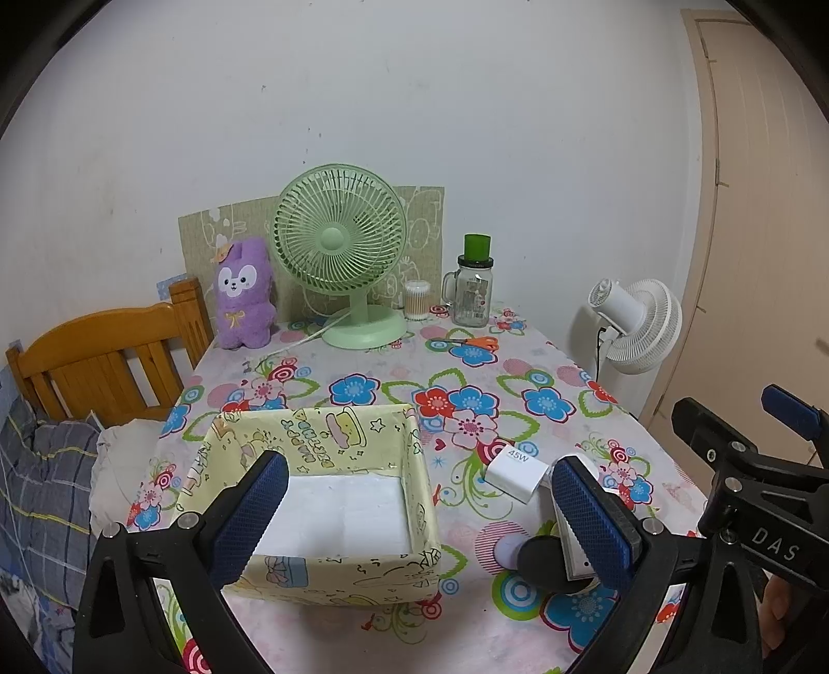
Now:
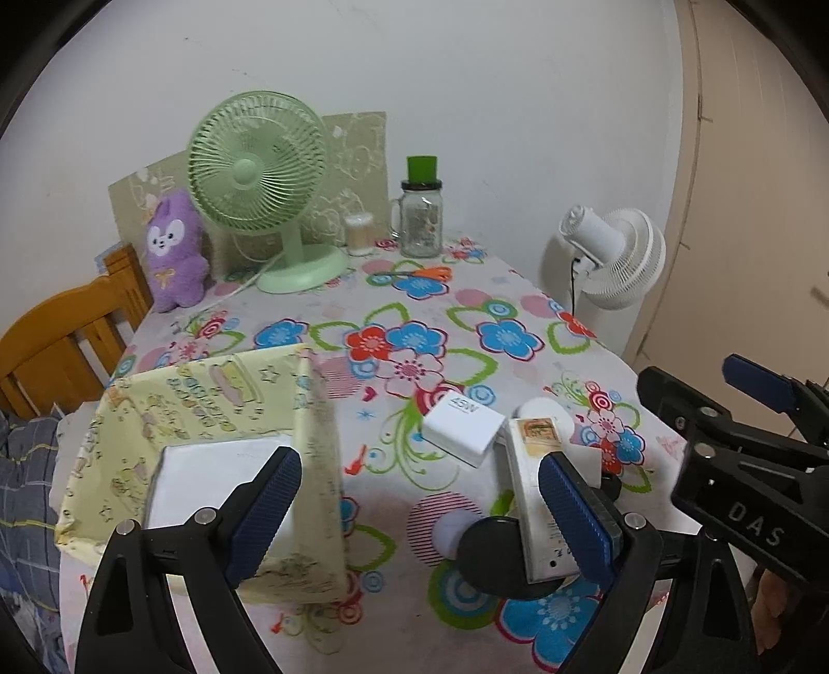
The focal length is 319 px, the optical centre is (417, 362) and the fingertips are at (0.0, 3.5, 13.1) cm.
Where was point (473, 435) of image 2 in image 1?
[524, 479]
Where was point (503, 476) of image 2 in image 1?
[546, 510]
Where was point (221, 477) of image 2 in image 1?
[314, 505]
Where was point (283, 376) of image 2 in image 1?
[388, 428]
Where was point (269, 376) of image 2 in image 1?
[376, 427]
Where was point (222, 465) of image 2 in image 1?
[314, 495]
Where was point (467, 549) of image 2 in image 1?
[524, 558]
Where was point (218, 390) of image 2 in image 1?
[328, 434]
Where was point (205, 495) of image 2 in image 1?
[299, 520]
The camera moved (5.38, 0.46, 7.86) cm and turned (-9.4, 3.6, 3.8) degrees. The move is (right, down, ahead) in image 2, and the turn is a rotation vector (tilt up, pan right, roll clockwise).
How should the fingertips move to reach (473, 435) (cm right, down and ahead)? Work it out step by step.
Same point in image 1: (524, 479)
Lens distortion: too large to triangulate
Estimated depth ≈ 23.8 cm
Right of the camera ≈ 4.3 cm
Down from the camera ≈ 5.6 cm
From the fingertips = (right, down, depth) - fingertips = (4.3, 5.6, 23.8) - (0.0, 3.5, 13.1) = (4.3, 2.1, 10.7) cm
Between the fingers? no
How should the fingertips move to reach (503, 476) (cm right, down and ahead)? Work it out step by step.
Same point in image 1: (546, 510)
Lens distortion: too large to triangulate
Estimated depth ≈ 23.7 cm
Right of the camera ≈ 6.9 cm
Down from the camera ≈ 9.1 cm
From the fingertips = (right, down, depth) - fingertips = (6.9, 9.1, 23.7) - (0.0, 3.5, 13.1) = (6.9, 5.6, 10.6) cm
Between the fingers? no
